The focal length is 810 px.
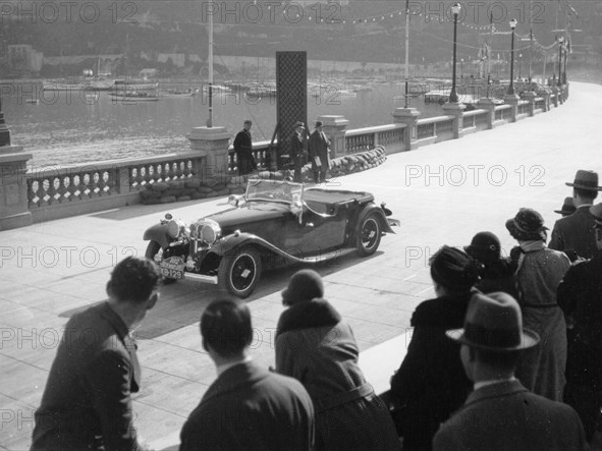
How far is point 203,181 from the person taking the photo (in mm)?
18142

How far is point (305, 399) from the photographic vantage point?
3.22 metres

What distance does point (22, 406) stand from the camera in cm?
695

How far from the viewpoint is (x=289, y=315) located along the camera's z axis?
164 inches

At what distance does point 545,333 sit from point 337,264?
7.04 meters

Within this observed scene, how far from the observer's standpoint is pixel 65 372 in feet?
11.5

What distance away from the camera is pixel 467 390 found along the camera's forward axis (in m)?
4.15

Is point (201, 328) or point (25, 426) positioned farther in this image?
point (25, 426)

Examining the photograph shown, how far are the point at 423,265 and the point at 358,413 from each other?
8.05 metres

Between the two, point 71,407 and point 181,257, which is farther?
point 181,257

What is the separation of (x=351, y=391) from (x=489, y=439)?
1.25 metres

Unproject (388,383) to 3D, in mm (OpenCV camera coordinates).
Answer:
(567, 1022, 5234)

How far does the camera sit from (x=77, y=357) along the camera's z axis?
3.51m

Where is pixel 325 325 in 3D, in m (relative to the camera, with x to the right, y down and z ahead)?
(0.13, 0.51, 4.16)

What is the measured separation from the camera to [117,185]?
17.0 m

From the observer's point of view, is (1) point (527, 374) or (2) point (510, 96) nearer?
(1) point (527, 374)

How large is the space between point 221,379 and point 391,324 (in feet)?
20.4

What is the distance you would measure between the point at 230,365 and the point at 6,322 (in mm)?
6835

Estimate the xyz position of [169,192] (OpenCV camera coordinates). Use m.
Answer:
(-2.82, -0.70, 17.36)

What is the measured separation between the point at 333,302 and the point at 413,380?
5970 mm

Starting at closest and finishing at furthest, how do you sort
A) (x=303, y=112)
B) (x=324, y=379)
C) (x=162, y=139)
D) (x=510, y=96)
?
1. (x=324, y=379)
2. (x=303, y=112)
3. (x=510, y=96)
4. (x=162, y=139)

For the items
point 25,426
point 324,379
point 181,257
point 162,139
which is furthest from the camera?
point 162,139

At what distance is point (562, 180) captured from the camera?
20574 millimetres
